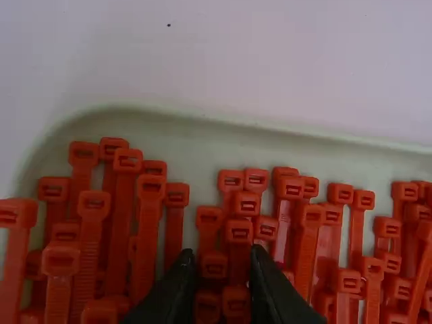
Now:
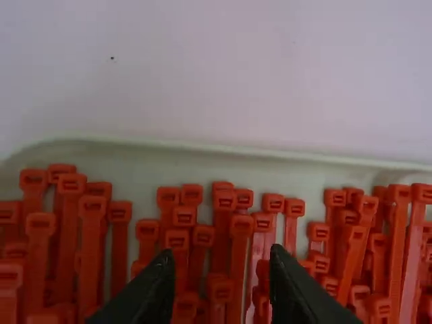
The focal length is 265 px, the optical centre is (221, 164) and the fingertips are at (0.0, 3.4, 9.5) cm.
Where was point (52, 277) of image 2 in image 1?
[104, 266]
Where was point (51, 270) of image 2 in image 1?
[102, 257]
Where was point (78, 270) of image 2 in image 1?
[132, 259]
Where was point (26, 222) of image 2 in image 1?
[78, 201]
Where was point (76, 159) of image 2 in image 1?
[130, 133]
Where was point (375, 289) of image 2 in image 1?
out of view
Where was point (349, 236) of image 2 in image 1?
[427, 233]
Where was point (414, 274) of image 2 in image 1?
out of view
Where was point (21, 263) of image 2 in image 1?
[77, 247]
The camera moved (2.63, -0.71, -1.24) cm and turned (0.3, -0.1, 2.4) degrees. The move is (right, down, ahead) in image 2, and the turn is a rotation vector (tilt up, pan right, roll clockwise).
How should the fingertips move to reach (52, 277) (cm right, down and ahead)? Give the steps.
Same point in image 1: (104, 266)
Lens distortion: small
With the camera's turn undone = (104, 266) rotated by (-0.3, 0.1, -2.4) degrees = (109, 272)
Disparity in x = 109 − 52 = 57 px
Pixels from centre = 109 − 221 = -112 px
Depth = (focal length × move right − pixels from centre × move ahead) ÷ disparity = (265 × 2.63 − (-112) × (-1.24)) ÷ 57 = (696.95 − 138.88) ÷ 57 = 558.07 ÷ 57 = 9.8 cm
Right of the camera = (x − centre x) × depth ÷ focal length = (52 − 221) × 9.8 ÷ 265 = -6.2 cm
Down from the camera = (y − centre y) × depth ÷ focal length = (277 − 164) × 9.8 ÷ 265 = 4.2 cm
Offset = (right, down, depth) − fingertips = (-6.2, 4.2, 9.8) − (0.0, 3.4, 9.5) = (-6.2, 0.8, 0.3) cm
Between the fingers? no
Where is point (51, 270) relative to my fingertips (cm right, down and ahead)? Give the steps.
Same point in image 1: (102, 257)
Lens distortion: small
With the camera's turn undone = (102, 257) rotated by (-0.3, 0.1, -2.4) degrees = (106, 263)
Disparity in x = 106 − 51 = 55 px
Pixels from centre = 106 − 221 = -115 px
Depth = (focal length × move right − pixels from centre × move ahead) ÷ disparity = (265 × 2.63 − (-115) × (-1.24)) ÷ 55 = (696.95 − 142.6) ÷ 55 = 554.35 ÷ 55 = 10.1 cm
Right of the camera = (x − centre x) × depth ÷ focal length = (51 − 221) × 10.1 ÷ 265 = -6.5 cm
Down from the camera = (y − centre y) × depth ÷ focal length = (270 − 164) × 10.1 ÷ 265 = 4.0 cm
Offset = (right, down, depth) − fingertips = (-6.5, 4.0, 10.1) − (0.0, 3.4, 9.5) = (-6.5, 0.6, 0.6) cm
Between the fingers? no
